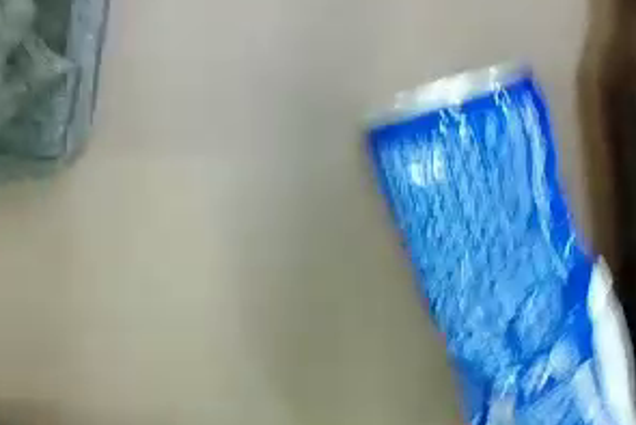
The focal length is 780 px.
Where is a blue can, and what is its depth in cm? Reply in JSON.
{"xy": [507, 290], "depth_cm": 20.3}
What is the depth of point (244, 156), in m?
0.236
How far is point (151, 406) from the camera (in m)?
0.256
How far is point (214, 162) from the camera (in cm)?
23.6
